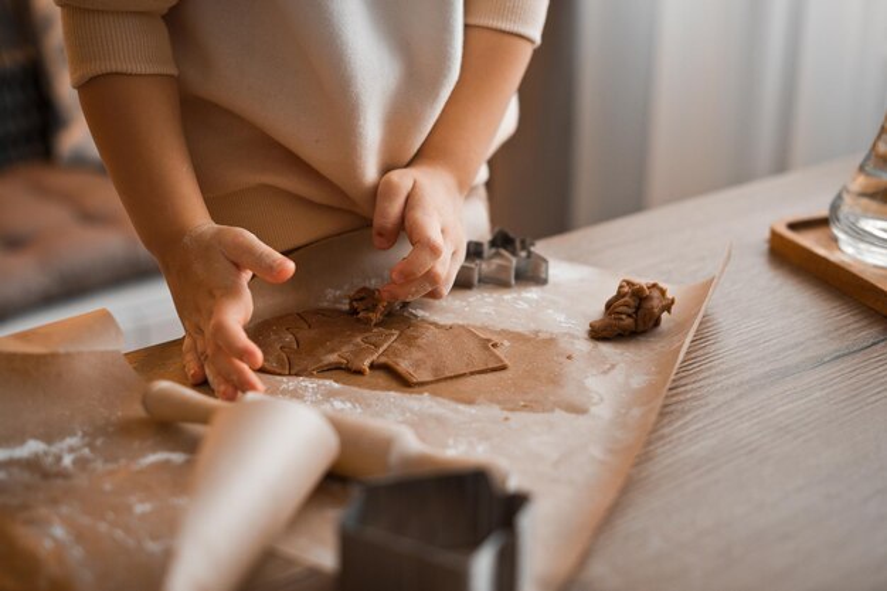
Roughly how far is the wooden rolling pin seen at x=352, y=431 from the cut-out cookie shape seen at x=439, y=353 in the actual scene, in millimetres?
That's roughly 162 mm.
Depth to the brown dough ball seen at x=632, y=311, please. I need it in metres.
That's 0.942 m.
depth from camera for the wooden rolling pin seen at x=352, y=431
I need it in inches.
About 30.1 in from the camera.
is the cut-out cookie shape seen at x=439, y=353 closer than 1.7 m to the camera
Yes.
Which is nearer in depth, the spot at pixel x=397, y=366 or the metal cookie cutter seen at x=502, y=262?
It's the spot at pixel x=397, y=366.
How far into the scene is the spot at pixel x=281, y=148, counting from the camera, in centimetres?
The depth is 102.3 cm.
